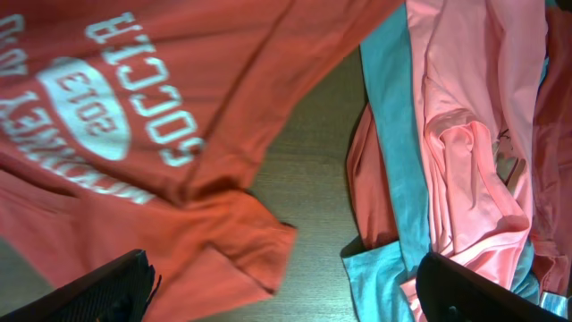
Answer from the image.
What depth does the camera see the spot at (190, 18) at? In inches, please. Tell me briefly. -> The spot at (190, 18) sits 14 inches from the camera.
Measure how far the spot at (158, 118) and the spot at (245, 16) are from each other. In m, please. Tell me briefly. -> Straight-line distance, the spot at (158, 118) to the spot at (245, 16): 0.17 metres.
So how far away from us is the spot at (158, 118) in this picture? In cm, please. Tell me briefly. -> The camera sees the spot at (158, 118) at a depth of 34 centimetres.
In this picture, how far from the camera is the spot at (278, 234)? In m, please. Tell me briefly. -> In this image, the depth of the spot at (278, 234) is roughly 0.37 metres.
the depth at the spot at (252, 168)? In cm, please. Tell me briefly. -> The depth of the spot at (252, 168) is 36 centimetres.
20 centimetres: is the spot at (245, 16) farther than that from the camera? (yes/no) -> Yes.
